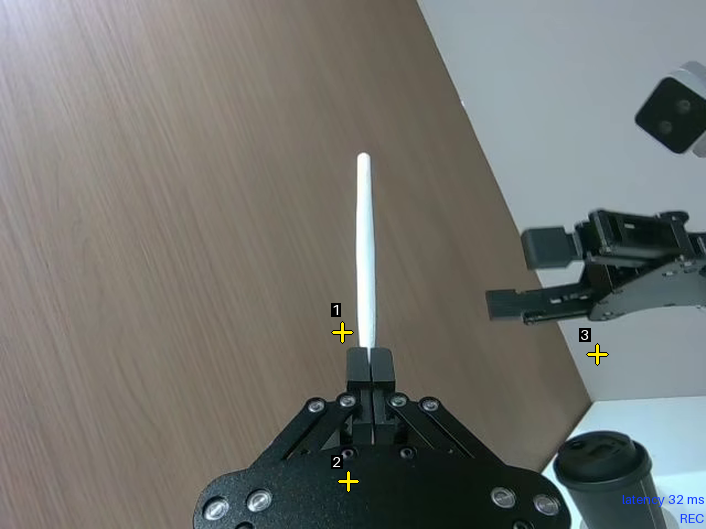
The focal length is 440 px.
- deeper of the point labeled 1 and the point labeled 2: The point labeled 1.
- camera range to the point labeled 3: 0.74 m.
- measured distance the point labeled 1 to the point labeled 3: 0.51 m.
